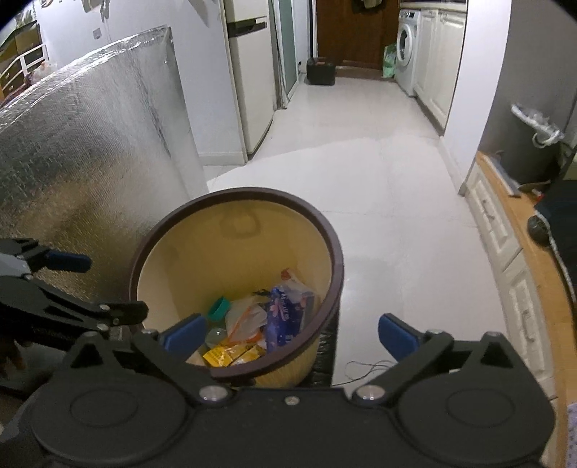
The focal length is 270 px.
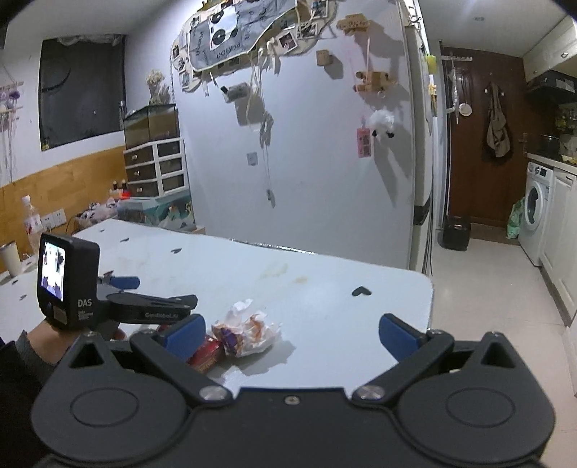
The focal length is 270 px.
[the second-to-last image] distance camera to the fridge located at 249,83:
42.1 in.
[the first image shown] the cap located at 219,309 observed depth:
17.0 in.
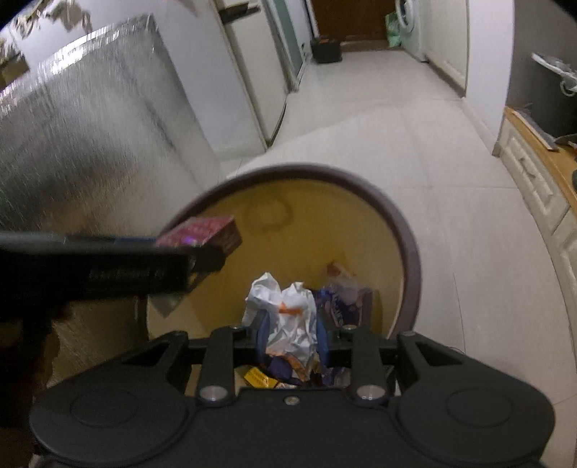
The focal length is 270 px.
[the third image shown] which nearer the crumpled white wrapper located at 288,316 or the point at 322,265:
The crumpled white wrapper located at 288,316.
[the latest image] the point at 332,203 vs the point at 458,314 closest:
The point at 332,203.
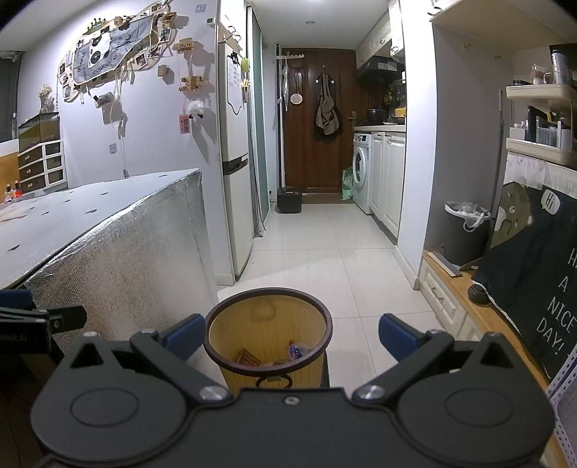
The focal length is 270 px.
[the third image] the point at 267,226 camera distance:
12.8 in.
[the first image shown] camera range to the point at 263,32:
42.2 in.
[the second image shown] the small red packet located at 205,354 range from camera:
10.0 in.
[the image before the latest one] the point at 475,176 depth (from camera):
33.7 in.
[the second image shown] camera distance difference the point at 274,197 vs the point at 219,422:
43.0 in.
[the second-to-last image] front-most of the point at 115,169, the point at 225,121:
The point at 115,169.
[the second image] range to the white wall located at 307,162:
39.1 in.
